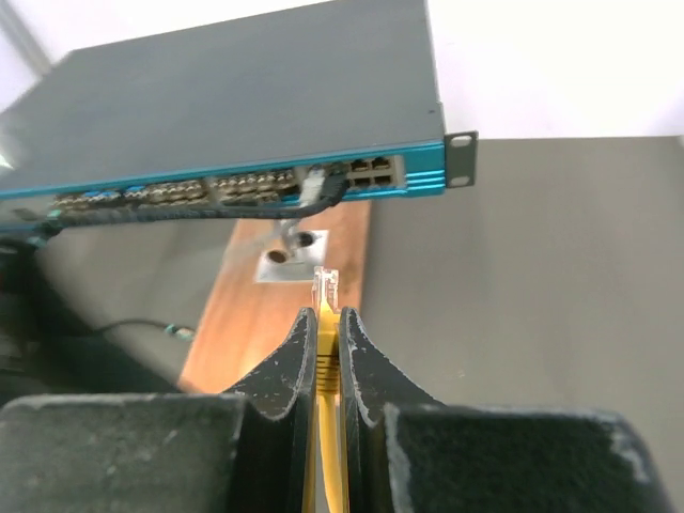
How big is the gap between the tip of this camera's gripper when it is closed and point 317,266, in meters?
0.48

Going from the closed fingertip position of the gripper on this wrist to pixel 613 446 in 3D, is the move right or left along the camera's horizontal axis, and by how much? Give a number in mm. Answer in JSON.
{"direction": "right", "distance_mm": 25}

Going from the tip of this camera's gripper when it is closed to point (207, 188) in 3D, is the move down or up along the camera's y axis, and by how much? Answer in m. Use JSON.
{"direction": "up", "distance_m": 0.071}

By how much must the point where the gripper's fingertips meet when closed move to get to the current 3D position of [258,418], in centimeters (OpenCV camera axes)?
(-0.4, -0.6, -11.3)

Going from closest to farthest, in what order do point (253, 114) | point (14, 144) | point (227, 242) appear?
point (253, 114) < point (14, 144) < point (227, 242)

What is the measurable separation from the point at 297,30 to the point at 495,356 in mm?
429

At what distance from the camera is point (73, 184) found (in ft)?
1.03

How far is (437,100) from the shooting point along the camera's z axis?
29.1cm

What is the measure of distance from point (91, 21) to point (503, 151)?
783 mm

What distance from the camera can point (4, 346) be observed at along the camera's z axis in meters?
0.19

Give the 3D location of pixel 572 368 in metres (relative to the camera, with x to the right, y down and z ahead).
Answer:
(0.267, 0.125, 0.480)

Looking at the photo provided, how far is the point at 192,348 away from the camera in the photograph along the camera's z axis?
1.856 feet

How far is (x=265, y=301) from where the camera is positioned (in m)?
0.60

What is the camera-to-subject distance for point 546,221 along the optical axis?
2.051 feet

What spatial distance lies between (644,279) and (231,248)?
0.59m

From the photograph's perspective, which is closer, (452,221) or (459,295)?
(459,295)

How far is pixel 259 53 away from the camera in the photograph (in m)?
0.41

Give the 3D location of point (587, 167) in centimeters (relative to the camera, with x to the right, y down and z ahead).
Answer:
(40.4, -15.3, 68.4)

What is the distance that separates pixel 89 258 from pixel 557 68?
0.85 meters

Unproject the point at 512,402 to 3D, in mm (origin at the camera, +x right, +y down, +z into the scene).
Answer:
(191, 160, 467)

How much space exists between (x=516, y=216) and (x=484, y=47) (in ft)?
0.89

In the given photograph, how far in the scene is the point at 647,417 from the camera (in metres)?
0.44

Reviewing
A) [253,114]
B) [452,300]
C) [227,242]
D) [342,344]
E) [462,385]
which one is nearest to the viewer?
[342,344]

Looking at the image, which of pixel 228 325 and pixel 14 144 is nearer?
pixel 14 144

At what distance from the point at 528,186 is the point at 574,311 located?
0.24m

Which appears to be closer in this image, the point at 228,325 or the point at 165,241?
the point at 228,325

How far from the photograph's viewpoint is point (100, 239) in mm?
762
